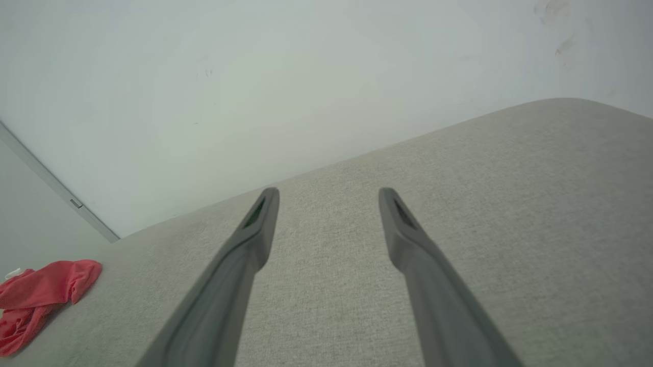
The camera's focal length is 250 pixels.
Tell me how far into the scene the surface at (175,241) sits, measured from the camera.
45.4cm
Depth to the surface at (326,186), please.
41.1cm
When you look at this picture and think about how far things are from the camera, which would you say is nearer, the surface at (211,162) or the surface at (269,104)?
The surface at (269,104)
